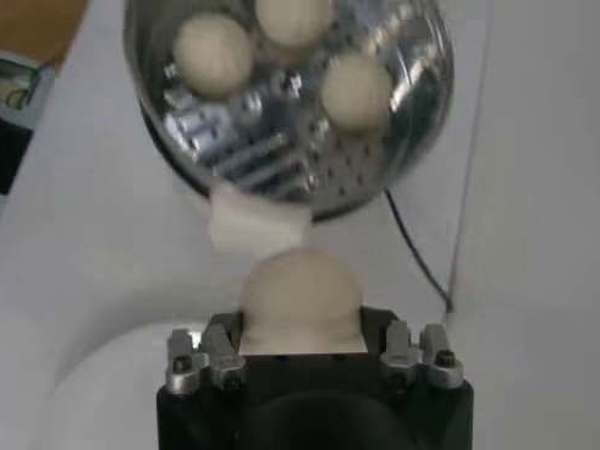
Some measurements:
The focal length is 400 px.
Question: From where this photo was taken, how far away is the point at x=303, y=373, in millimetres?
Answer: Approximately 151 mm.

Question: From where this photo was taken, how far away is the point at x=194, y=420, in millimetres?
Answer: Approximately 127 mm.

Question: From where this photo was taken, how far away is the point at x=98, y=48, in millimetres?
Answer: Approximately 539 mm.

Question: From where this photo was taken, how far away is the point at x=124, y=347, in millimetres?
Answer: Approximately 457 mm.

Question: From where this photo was taken, how far away is the point at x=438, y=274, in millimetres?
Answer: Approximately 580 mm.

Question: From where this photo was taken, how far away is the point at x=139, y=389, in millimetres?
Answer: Approximately 464 mm.

Question: distance from camera to the point at x=126, y=144, in millimetres?
Answer: Approximately 524 mm.

Question: Distance between the point at x=124, y=347 and the point at x=194, y=420 please
I need it in millimetres.
Answer: Approximately 379 mm.

